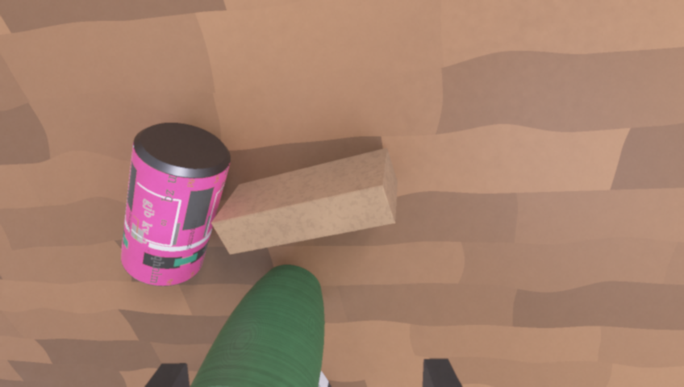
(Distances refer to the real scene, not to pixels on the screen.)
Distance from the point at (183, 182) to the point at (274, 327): 4.9 inches
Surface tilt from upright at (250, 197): 0 degrees
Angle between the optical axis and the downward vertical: 33 degrees
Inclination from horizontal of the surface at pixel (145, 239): 5 degrees
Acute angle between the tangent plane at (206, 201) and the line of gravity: 29 degrees
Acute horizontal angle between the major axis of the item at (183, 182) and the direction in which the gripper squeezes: 68 degrees
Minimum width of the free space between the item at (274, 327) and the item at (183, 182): 1.8 inches
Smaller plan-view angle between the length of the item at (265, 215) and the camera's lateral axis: 19 degrees
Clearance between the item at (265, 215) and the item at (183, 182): 0.2 inches
